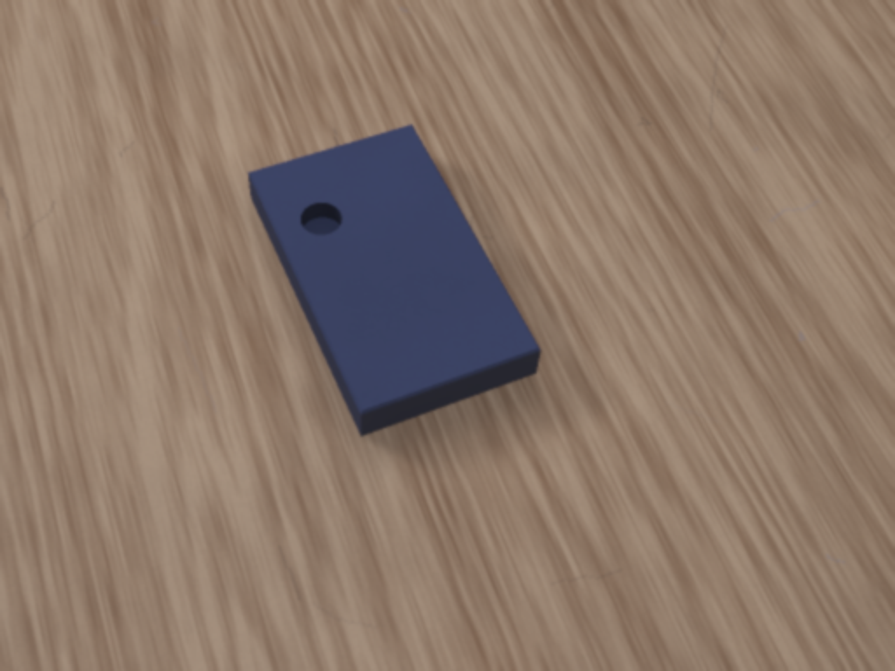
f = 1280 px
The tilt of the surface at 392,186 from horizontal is 0 degrees.
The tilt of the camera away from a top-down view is 34 degrees.
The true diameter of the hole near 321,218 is 0.9 centimetres.
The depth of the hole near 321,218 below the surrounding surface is 0.5 centimetres.
